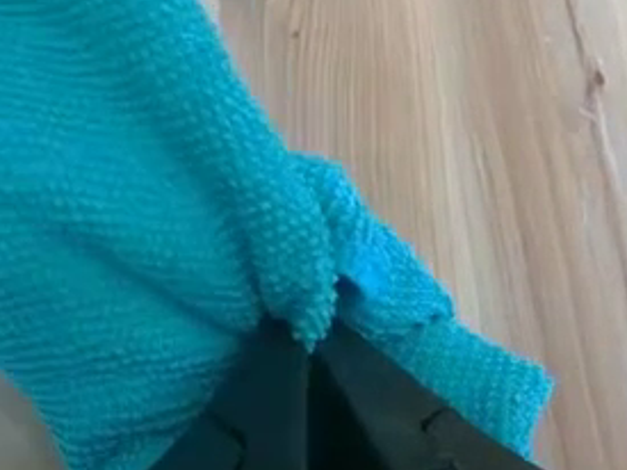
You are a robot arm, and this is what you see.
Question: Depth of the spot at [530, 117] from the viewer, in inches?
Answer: Around 5.8 inches.

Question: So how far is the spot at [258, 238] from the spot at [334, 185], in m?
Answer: Around 0.017 metres.

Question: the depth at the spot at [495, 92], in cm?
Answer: Around 14.6 centimetres.

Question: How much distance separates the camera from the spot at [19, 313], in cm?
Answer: Around 9.5 centimetres.

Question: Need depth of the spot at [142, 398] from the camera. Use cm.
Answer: Around 10.0 centimetres.

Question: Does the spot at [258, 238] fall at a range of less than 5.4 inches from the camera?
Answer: Yes.

